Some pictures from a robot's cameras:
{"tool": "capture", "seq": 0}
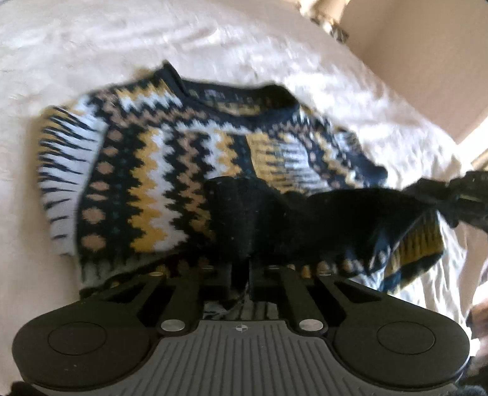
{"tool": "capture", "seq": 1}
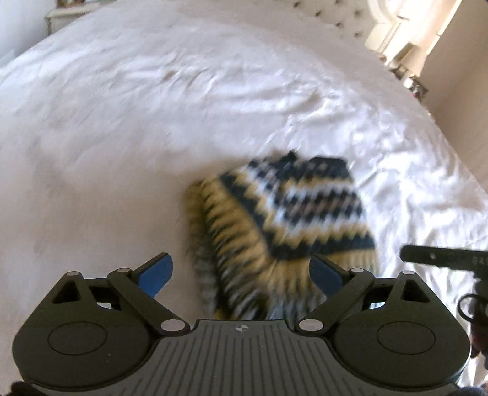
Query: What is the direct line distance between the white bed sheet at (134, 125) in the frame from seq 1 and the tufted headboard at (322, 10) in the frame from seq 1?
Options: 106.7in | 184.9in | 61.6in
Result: 61.6in
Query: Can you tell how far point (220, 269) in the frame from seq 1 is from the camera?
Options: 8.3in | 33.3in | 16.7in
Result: 8.3in
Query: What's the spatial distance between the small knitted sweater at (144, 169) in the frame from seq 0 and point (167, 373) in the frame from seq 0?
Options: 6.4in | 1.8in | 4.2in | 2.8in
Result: 6.4in
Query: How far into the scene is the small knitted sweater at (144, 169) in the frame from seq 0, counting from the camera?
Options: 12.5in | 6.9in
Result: 6.9in
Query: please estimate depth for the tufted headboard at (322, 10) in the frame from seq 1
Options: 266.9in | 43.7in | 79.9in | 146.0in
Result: 43.7in
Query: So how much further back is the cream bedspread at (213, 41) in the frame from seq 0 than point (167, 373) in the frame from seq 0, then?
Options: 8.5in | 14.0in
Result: 14.0in
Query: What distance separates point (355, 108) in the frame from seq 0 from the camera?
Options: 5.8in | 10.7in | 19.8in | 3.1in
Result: 19.8in
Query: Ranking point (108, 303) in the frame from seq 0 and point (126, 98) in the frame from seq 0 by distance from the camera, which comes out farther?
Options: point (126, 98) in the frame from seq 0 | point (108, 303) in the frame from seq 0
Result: point (126, 98) in the frame from seq 0
